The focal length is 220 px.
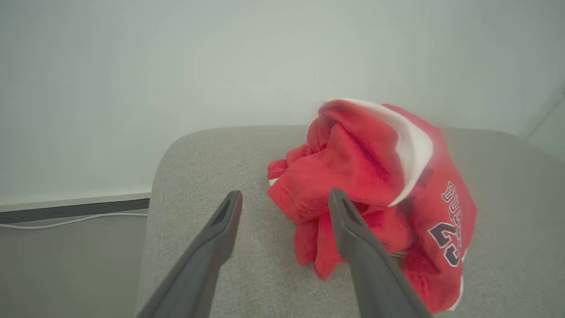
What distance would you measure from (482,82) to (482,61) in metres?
0.10

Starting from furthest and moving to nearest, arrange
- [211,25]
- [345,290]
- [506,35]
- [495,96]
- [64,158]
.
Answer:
[495,96] > [506,35] > [64,158] > [211,25] > [345,290]

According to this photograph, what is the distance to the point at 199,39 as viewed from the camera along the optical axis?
444mm

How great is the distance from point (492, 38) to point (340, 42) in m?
0.53

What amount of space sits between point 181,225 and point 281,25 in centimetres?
46.1

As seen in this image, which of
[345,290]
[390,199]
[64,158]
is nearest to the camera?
[390,199]

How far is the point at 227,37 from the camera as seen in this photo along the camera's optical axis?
17.93 inches

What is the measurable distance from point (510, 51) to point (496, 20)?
17.6cm

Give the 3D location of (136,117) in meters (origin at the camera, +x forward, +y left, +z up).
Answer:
(0.515, 0.347, 0.143)

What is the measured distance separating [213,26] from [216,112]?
194 millimetres

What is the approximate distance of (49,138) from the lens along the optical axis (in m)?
0.48

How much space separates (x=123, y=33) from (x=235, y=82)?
0.23 metres

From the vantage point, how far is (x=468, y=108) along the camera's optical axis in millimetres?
819

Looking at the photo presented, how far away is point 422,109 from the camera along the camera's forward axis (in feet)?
2.48

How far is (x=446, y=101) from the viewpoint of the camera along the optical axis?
2.503ft

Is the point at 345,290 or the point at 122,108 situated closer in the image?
the point at 345,290

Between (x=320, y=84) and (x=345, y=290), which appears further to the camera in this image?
(x=320, y=84)

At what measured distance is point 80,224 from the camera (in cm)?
58.6

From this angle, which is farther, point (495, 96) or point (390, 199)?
point (495, 96)

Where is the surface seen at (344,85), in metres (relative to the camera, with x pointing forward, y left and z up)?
(0.609, -0.178, 0.258)

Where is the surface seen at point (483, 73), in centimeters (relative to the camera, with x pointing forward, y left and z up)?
(71.9, -70.3, 35.9)

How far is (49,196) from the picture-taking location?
57.7cm

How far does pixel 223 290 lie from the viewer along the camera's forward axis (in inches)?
7.06
